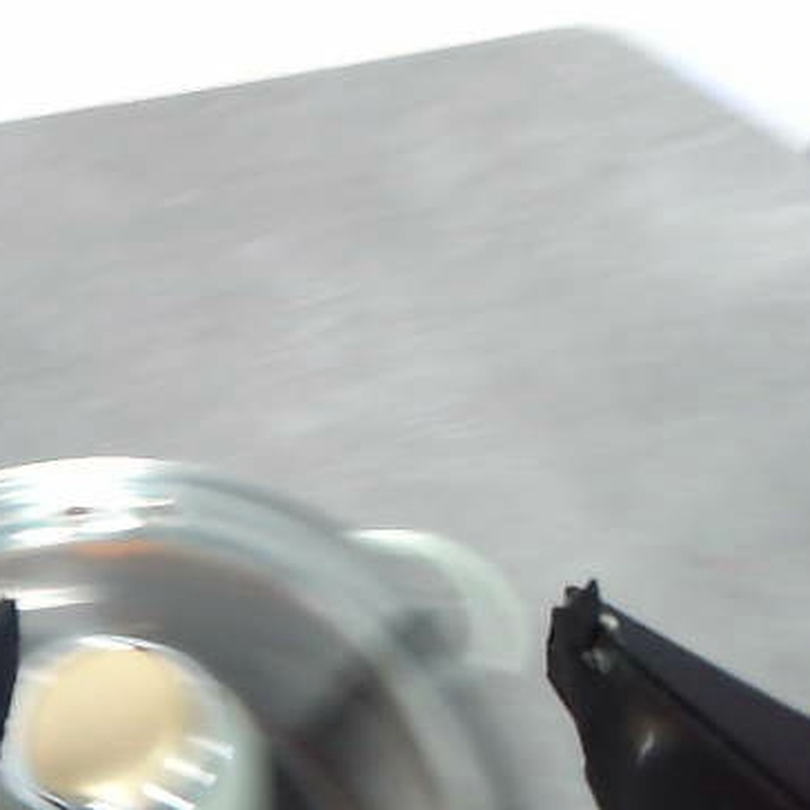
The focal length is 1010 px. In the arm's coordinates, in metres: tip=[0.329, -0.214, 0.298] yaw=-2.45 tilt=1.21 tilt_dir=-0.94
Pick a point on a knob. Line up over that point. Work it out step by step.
Knob: at (110, 726)
Where the gripper would land: below the image
Gap right in the image: about -0.024 m
Gap up in the image: about 0.035 m
Image right, in the arm's axes = (cos(yaw), sin(yaw)) = (cos(-2.45), sin(-2.45)) = (-0.770, -0.638)
Image up, in the arm's axes = (-sin(yaw), cos(yaw)) = (0.638, -0.770)
Move = gap right * image right + gap up * image up = -0.024 * (-0.770, -0.638) + 0.035 * (0.638, -0.770) = (0.041, -0.012) m
New position = tip + move = (0.329, -0.214) + (0.041, -0.012) = (0.370, -0.226) m
Distance to move = sqrt(0.041^2 + (-0.012)^2) = 0.043 m
Lined up before the move (within 0.02 m)? 0.043 >= 0.02, so no
